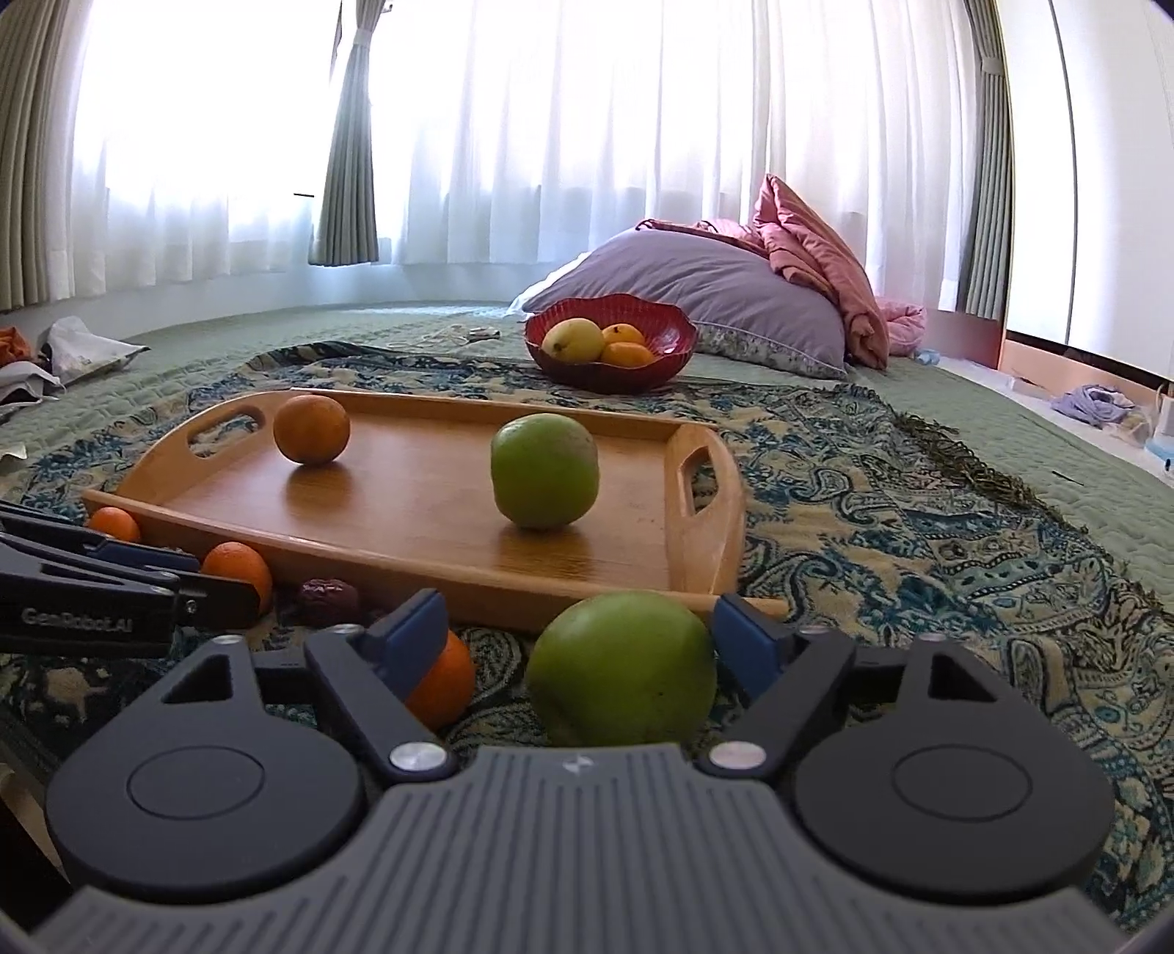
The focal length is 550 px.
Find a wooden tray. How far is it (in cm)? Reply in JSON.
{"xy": [401, 514], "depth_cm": 28.4}
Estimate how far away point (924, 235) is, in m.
1.41
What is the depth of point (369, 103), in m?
1.49
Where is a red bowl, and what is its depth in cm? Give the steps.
Location: (666, 329)
Edges: (526, 344), (695, 344)
Size in pixels = 695 - 526 = 169 px
Actual size ≈ 21.0 cm
Distance = focal length · actual size / size in pixels = 550 · 21.0 / 169 = 68.3 cm
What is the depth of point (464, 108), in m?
1.54
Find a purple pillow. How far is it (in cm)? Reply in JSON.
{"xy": [752, 316], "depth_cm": 93.0}
